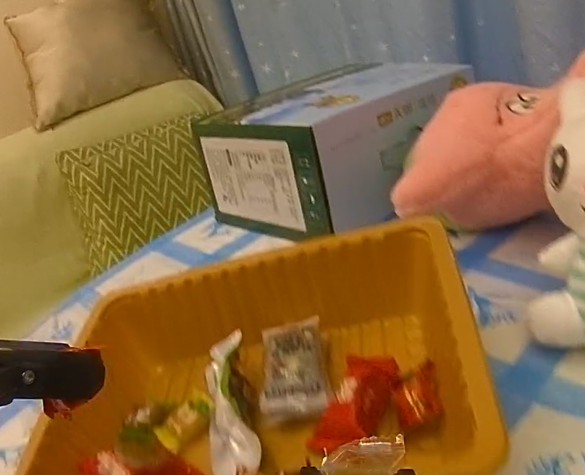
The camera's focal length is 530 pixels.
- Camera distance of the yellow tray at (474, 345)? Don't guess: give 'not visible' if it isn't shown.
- approximately 25.4 cm
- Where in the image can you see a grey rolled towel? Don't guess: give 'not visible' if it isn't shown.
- not visible
